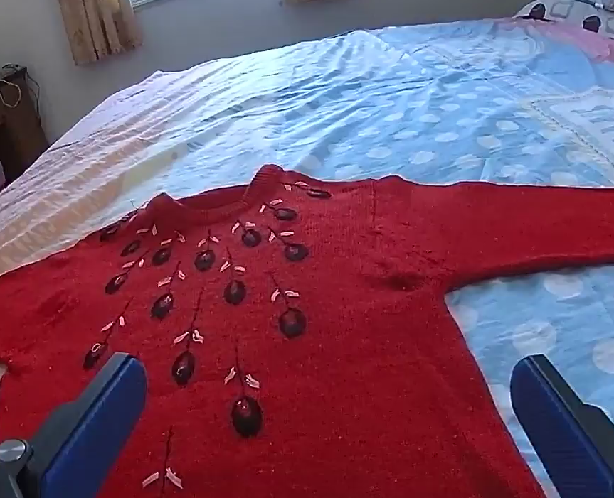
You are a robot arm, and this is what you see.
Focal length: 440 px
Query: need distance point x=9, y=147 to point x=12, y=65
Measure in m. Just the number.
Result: 0.497
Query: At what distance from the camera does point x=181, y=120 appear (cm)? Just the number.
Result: 79.4
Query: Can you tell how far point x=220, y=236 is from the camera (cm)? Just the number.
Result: 42.8
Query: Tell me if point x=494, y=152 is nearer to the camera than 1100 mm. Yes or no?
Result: yes
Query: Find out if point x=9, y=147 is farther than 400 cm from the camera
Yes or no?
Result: no
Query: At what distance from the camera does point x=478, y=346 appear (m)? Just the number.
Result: 0.264
